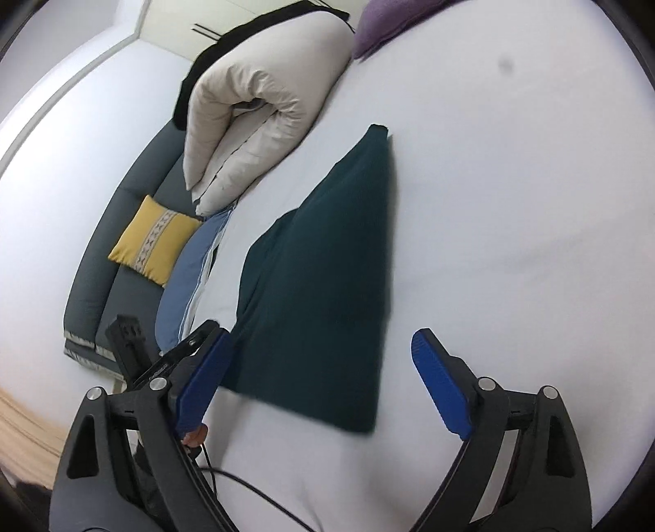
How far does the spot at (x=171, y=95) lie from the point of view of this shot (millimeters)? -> 1590 mm
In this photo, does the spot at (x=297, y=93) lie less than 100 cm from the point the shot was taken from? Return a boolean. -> True
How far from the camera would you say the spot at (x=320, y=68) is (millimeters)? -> 601 mm
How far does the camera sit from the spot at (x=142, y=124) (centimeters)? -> 149.0 cm
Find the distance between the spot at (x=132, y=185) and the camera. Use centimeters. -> 127.8 cm
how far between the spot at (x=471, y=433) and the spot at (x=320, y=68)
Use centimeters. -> 84.5 cm
